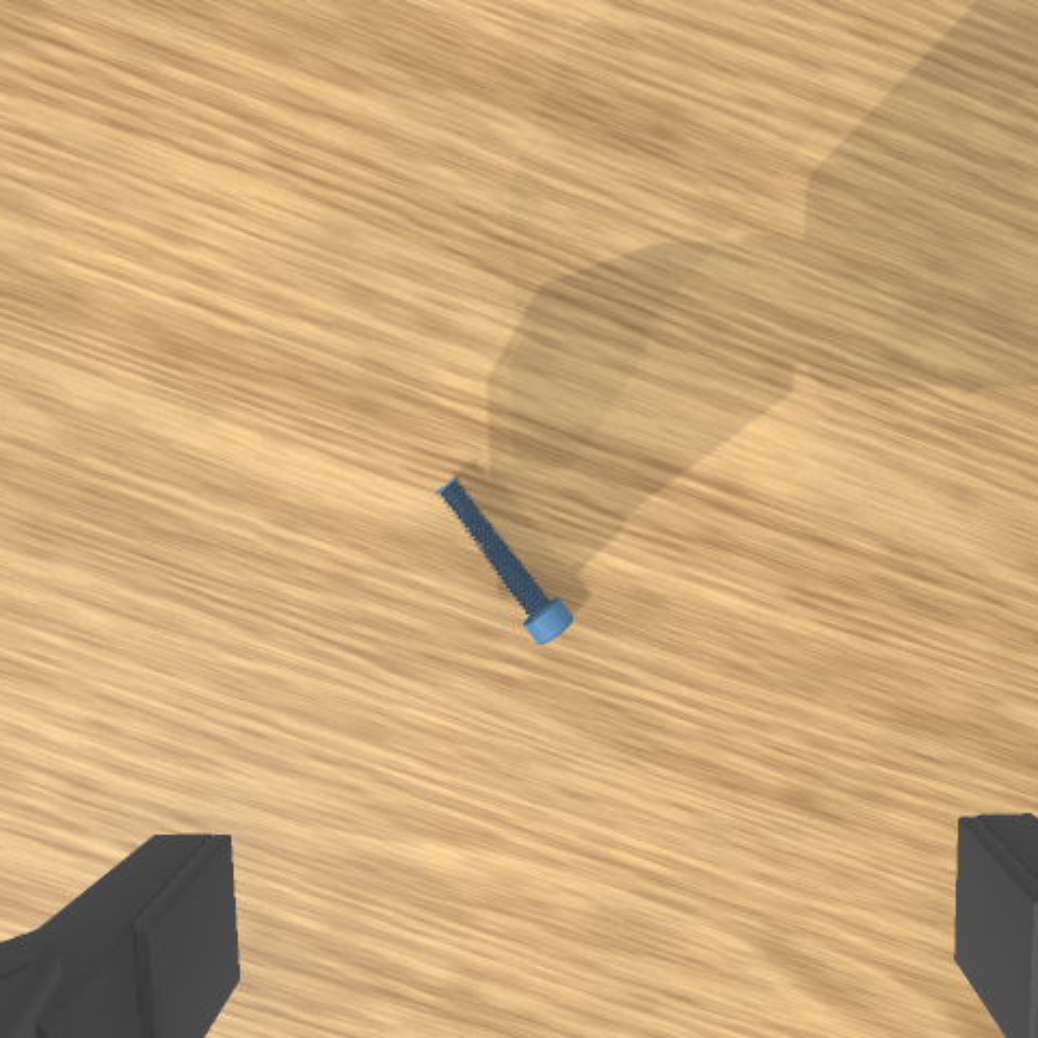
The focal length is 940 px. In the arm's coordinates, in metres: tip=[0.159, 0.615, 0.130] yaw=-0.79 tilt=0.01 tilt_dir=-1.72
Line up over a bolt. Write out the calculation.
Bolt: at (509, 567)
Where the gripper would land: (593, 725)
Offset right in the picture ≈ -0.014 m
Offset up in the picture ≈ 0.031 m
Picture right, in the arm's axes = (cos(yaw), sin(yaw)) = (cos(-0.79), sin(-0.79)) = (0.704, -0.710)
Picture up, in the arm's axes = (-sin(yaw), cos(yaw)) = (0.710, 0.704)
Move = offset right × picture right + offset up × picture up = -0.014 × (0.704, -0.710) + 0.031 × (0.710, 0.704) = (0.012, 0.032) m
New position = tip + move = (0.159, 0.615) + (0.012, 0.032) = (0.171, 0.647) m
Length of the move = √(0.012² + 0.032²) = 0.034 m
Lined up before the move (within 0.02 m)? 0.034 ≥ 0.02, so no
